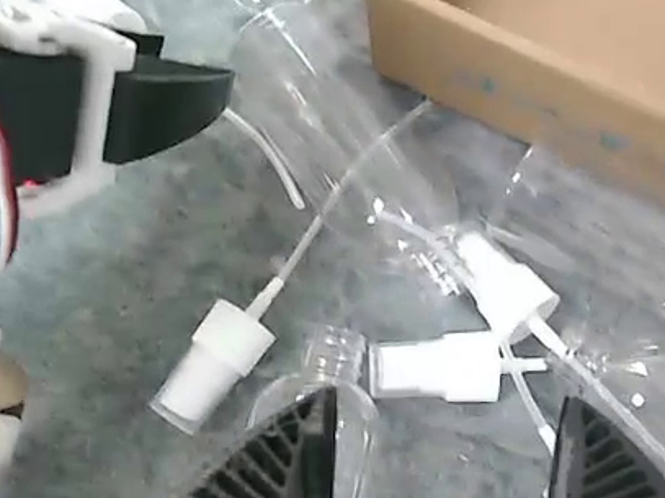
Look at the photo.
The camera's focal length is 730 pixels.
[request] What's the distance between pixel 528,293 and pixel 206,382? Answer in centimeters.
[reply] 11.1 centimeters
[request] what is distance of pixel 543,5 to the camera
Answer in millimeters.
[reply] 299 millimeters
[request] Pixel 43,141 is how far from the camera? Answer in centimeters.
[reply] 19.1 centimeters
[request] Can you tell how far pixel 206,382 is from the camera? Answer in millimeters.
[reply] 244 millimeters
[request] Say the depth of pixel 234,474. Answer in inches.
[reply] 4.2 inches
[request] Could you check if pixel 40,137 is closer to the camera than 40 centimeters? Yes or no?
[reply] yes
